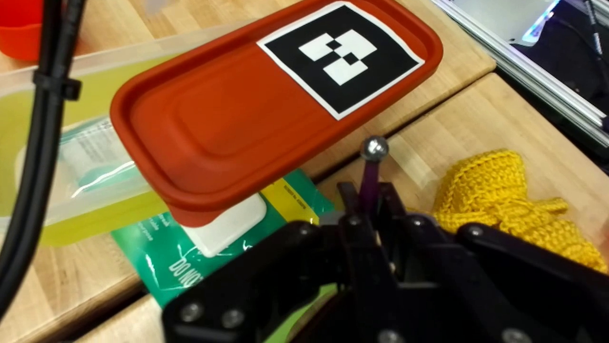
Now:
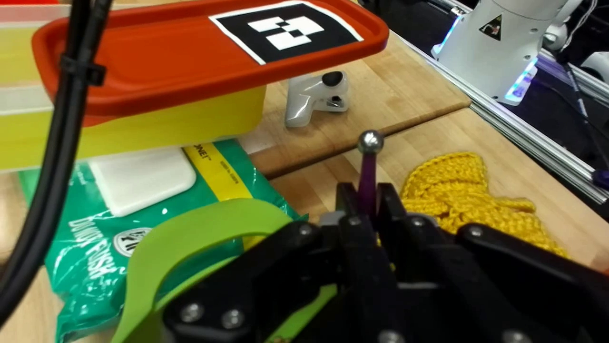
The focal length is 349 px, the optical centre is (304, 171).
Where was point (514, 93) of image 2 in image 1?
[531, 33]
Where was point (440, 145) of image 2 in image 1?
[469, 122]
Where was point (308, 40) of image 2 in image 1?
[365, 67]
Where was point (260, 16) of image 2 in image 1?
[309, 34]
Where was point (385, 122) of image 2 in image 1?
[417, 102]
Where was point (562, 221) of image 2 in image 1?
[579, 190]
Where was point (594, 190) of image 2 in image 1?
[602, 135]
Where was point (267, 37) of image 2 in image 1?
[324, 68]
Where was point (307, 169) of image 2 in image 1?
[351, 166]
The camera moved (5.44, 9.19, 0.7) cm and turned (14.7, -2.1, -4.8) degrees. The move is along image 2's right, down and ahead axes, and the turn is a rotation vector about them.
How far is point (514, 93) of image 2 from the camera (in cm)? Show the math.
In image 1: (531, 33)
Lens distortion: small
Corrected for the turn = (531, 33) rotated by (-14.7, 2.1, 4.8) degrees = (543, 146)
Shift in y = 146 - 93 = 53 px
Pixels from centre = 146 - 171 = -25 px
Depth = (focal length × move down - pixels from centre × move ahead) / shift = (349 × 9.19 - (-25) × 0.7) / 53 = (3207.31 - (-17.5)) / 53 = 3224.81 / 53 = 60.8 cm
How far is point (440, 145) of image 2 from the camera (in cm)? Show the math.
In image 1: (469, 122)
Lens distortion: small
Corrected for the turn = (469, 122) rotated by (-14.7, 2.1, 4.8) degrees = (485, 227)
Shift in y = 227 - 145 = 82 px
Pixels from centre = 227 - 171 = 56 px
Depth = (focal length × move down - pixels from centre × move ahead) / shift = (349 × 9.19 - 56 × 0.7) / 82 = (3207.31 - 39.2) / 82 = 3168.11 / 82 = 38.6 cm
